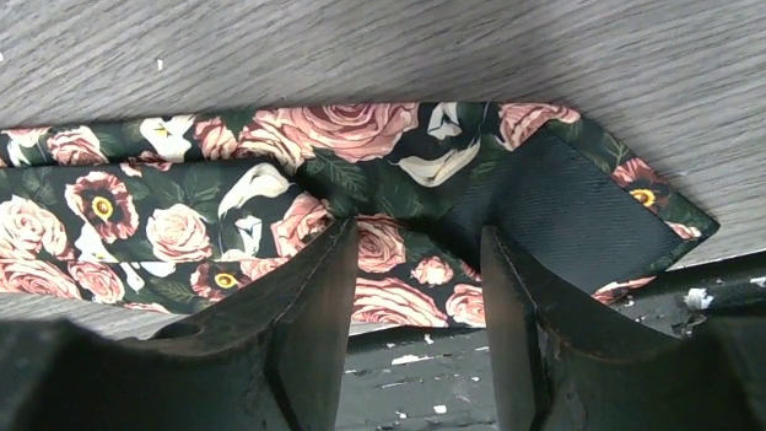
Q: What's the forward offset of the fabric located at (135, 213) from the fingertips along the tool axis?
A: 6 mm
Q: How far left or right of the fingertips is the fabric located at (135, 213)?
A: Left: 80 mm
